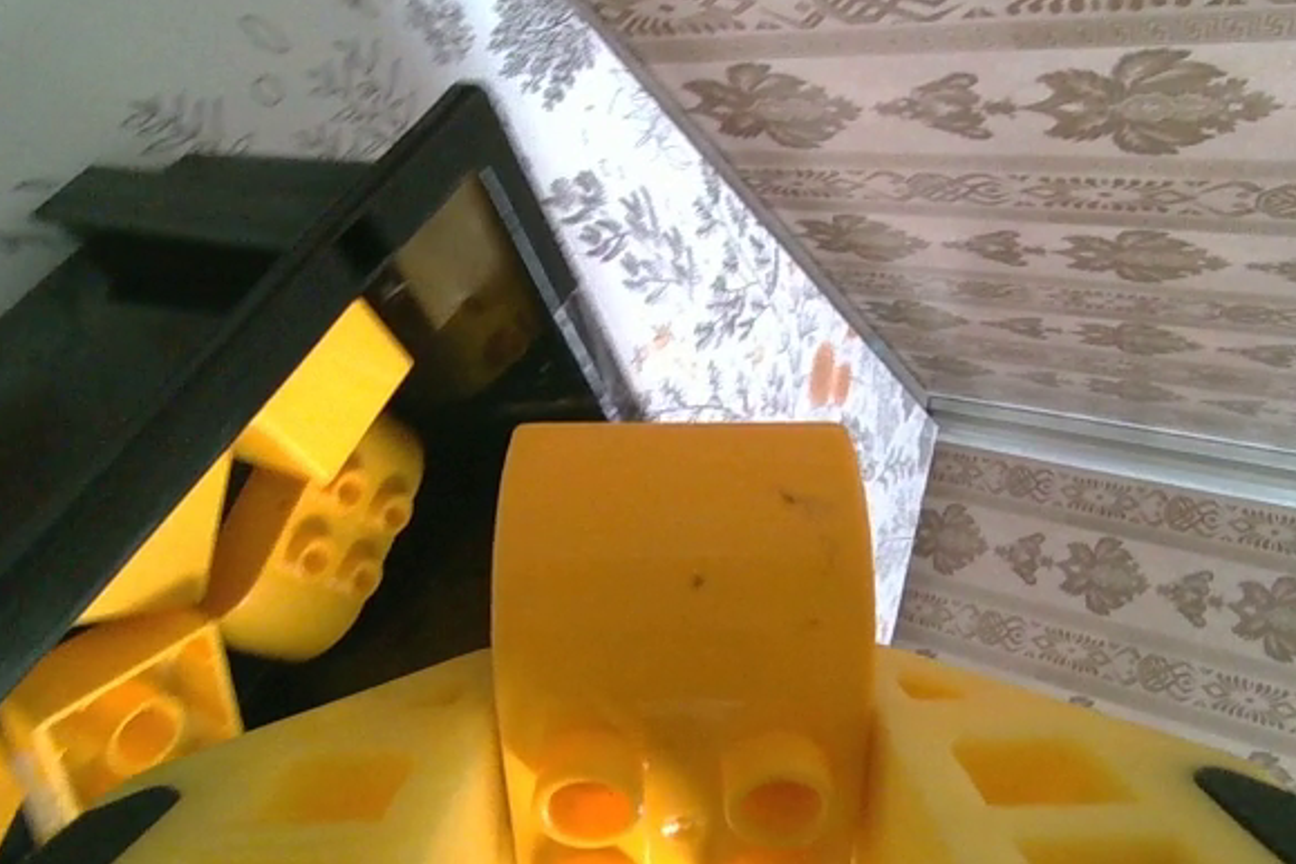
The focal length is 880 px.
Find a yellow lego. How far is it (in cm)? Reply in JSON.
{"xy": [305, 547], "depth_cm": 17.9}
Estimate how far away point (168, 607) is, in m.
0.165
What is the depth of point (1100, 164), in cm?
33.5
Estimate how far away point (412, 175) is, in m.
0.125
